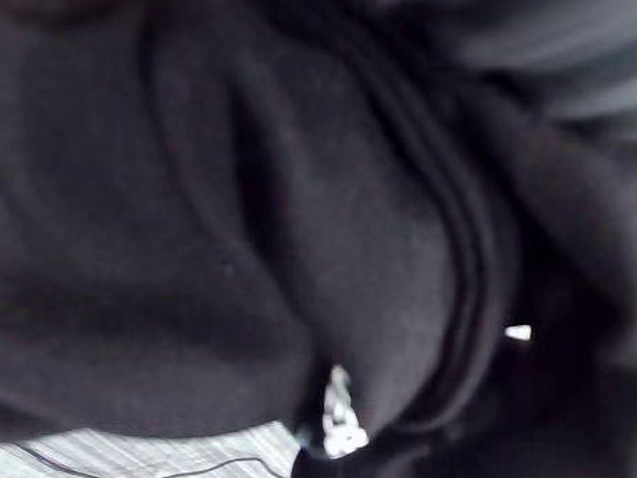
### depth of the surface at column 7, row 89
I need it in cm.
5.3 cm

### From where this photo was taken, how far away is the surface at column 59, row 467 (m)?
0.720 m

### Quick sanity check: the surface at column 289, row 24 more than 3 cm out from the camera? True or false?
true

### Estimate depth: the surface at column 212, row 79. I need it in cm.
5.3 cm

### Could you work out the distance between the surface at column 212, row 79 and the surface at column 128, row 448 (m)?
0.891 m

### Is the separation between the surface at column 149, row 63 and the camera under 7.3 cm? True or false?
true

